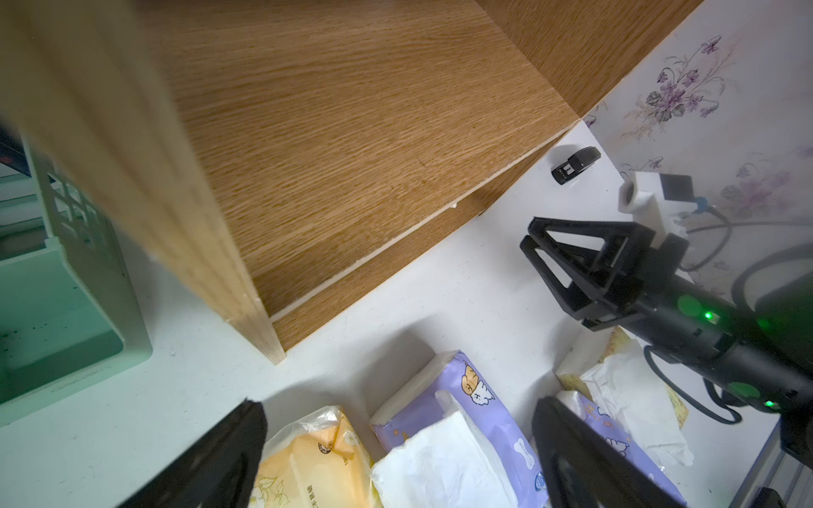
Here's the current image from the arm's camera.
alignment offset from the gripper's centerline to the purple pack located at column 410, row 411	0.7 cm right; 12.8 cm down.
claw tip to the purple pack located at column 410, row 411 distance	15.6 cm.
